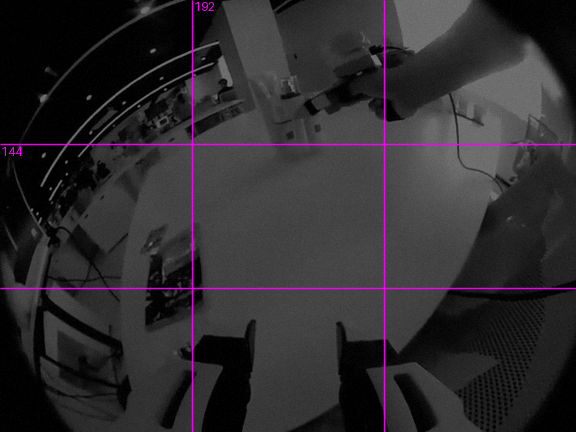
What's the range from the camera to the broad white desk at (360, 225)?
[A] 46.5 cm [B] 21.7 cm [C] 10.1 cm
[B]

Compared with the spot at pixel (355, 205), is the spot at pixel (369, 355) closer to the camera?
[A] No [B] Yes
[B]

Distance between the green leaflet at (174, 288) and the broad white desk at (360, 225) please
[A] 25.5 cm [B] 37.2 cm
[A]

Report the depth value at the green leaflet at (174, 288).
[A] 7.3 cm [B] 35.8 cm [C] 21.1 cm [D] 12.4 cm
[C]

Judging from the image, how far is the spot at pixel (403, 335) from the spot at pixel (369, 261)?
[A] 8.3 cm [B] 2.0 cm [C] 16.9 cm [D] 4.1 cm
[A]

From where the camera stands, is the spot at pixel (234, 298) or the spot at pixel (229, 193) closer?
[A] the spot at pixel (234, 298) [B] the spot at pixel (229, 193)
[A]

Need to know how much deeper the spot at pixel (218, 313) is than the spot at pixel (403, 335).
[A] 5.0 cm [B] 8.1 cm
[A]

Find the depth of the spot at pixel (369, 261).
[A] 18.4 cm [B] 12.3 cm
[A]

